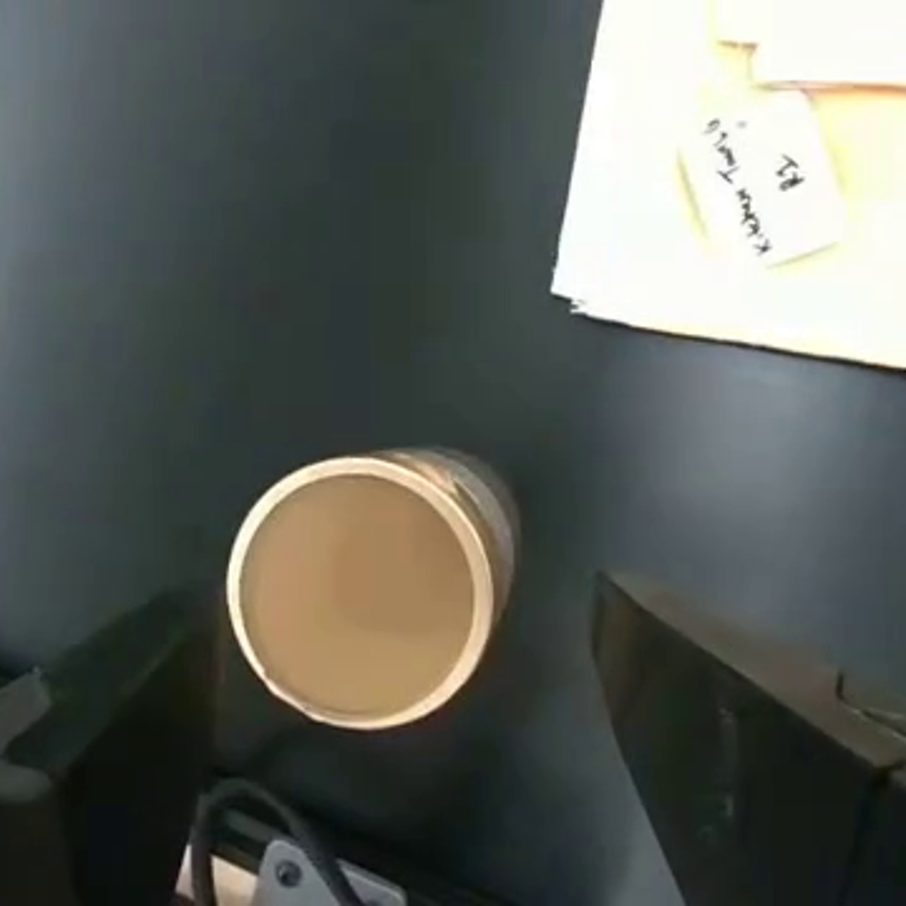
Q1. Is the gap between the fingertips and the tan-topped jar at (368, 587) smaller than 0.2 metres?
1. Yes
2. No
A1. 1

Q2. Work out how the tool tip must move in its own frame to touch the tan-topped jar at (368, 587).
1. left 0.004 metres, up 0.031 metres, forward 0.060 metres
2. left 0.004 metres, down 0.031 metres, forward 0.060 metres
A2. 2

